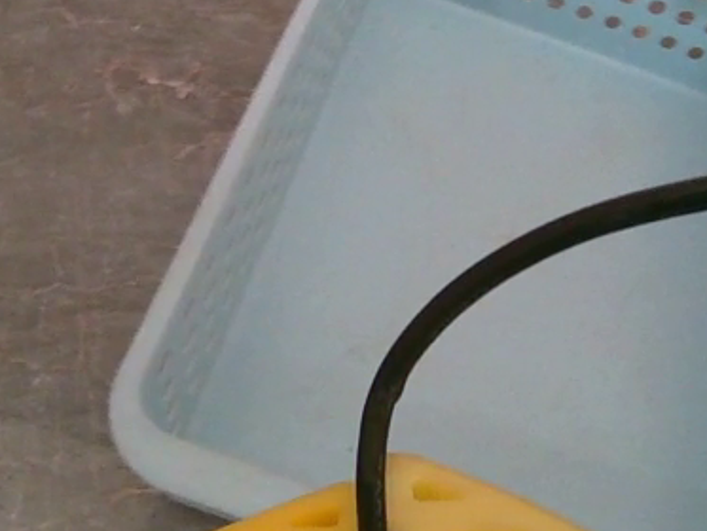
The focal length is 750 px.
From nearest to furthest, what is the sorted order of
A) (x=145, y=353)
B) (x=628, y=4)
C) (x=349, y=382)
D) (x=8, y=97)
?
(x=145, y=353)
(x=349, y=382)
(x=8, y=97)
(x=628, y=4)

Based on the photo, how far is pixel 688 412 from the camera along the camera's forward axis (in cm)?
28.0

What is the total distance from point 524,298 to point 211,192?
5.75 inches

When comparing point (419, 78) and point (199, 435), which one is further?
point (419, 78)

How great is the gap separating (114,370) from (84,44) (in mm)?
148

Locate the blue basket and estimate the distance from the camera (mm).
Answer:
[489,109], 337 mm

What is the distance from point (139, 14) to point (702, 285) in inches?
10.68

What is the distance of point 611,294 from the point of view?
0.299m

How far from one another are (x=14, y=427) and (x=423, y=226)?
0.161 m

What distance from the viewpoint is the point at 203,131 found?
11.95 inches

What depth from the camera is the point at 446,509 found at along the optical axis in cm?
7.6

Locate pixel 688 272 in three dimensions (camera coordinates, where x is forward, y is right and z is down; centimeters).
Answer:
(31.3, 14.2, 0.3)

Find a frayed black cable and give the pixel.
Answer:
[527,245]

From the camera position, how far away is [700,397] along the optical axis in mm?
284

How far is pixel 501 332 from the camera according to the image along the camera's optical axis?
11.05 inches

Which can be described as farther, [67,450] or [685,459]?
[685,459]

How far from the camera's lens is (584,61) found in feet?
1.202

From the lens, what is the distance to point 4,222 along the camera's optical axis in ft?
0.877

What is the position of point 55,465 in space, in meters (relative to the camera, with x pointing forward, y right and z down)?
(0.232, -0.091, 0.061)
